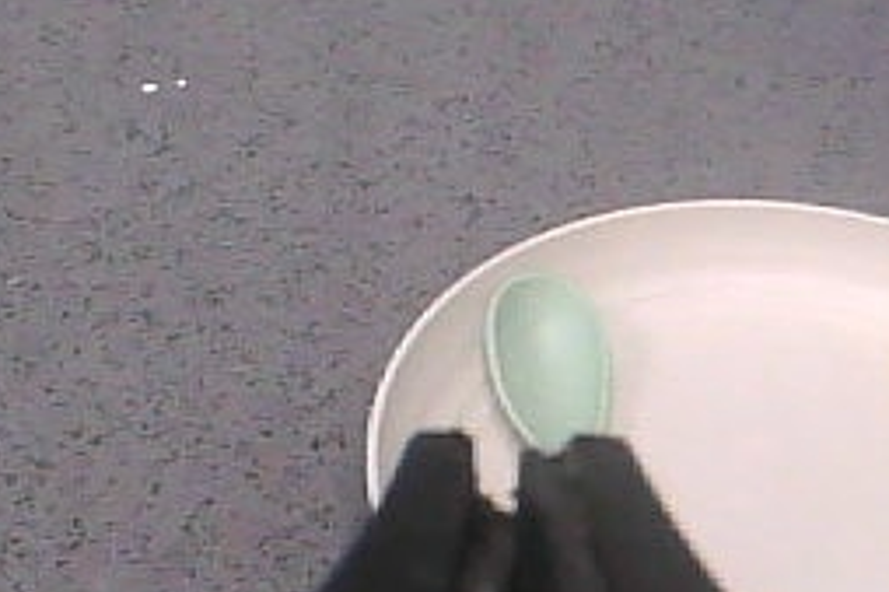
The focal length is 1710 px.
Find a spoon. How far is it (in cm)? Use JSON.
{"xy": [544, 327], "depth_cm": 48.3}
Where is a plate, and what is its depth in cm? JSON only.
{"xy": [761, 313], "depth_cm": 51.5}
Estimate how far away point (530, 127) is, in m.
0.62
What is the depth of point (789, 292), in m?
0.52
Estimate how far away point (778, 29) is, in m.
0.69
